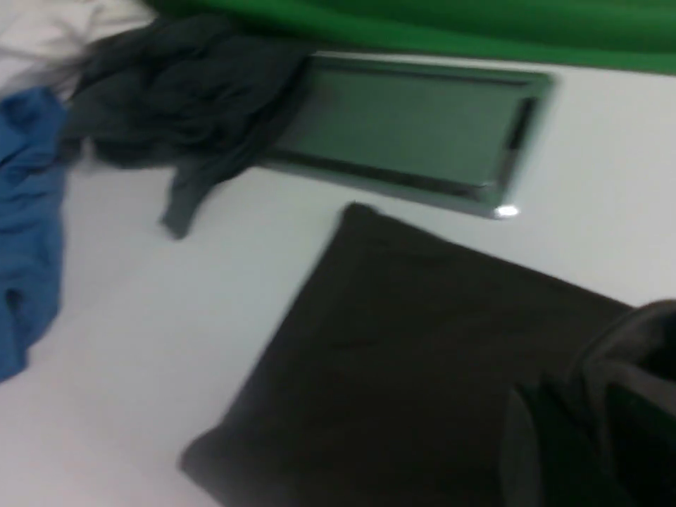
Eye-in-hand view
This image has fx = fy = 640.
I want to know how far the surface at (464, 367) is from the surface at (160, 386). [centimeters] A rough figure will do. 24 cm.
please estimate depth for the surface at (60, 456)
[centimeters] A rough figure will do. 51 cm.
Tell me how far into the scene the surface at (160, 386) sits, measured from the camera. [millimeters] 495 mm.
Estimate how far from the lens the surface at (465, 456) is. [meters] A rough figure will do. 0.37 m.
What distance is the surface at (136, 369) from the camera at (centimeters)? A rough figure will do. 51 cm.
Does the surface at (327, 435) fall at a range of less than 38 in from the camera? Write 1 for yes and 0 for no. 1
